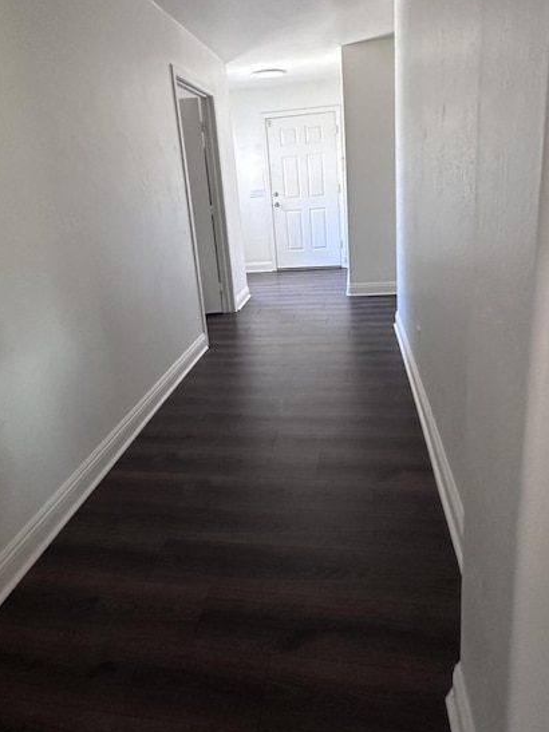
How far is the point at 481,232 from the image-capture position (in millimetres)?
767

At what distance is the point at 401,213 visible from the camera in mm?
3297

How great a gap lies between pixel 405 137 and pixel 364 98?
1.56m

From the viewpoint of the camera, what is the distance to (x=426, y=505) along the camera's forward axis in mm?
1833

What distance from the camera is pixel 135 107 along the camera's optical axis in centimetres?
238

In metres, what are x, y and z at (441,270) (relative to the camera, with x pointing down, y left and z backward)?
(-0.40, -0.67, -1.77)

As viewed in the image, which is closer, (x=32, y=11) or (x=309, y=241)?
(x=32, y=11)

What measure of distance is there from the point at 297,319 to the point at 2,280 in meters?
2.92

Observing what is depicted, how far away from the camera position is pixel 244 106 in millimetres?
5560

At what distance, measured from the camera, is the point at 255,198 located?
600 cm

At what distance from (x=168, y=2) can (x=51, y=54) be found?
139cm

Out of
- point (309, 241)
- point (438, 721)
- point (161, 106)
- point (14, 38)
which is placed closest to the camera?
point (438, 721)

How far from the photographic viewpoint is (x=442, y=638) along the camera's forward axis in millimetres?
1358

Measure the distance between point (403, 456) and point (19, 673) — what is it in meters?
1.55

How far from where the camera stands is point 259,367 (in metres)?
3.25

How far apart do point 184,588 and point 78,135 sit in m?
1.86

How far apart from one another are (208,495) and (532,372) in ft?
5.42

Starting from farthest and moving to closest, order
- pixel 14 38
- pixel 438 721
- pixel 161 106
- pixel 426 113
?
pixel 161 106 → pixel 426 113 → pixel 14 38 → pixel 438 721

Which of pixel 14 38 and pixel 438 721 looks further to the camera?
pixel 14 38

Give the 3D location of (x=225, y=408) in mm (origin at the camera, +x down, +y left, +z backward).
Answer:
(223, 291, -2729)

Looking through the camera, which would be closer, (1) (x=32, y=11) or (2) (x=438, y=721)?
(2) (x=438, y=721)

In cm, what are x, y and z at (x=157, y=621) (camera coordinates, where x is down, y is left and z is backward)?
(75, 35, -149)

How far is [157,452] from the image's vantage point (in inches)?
92.3
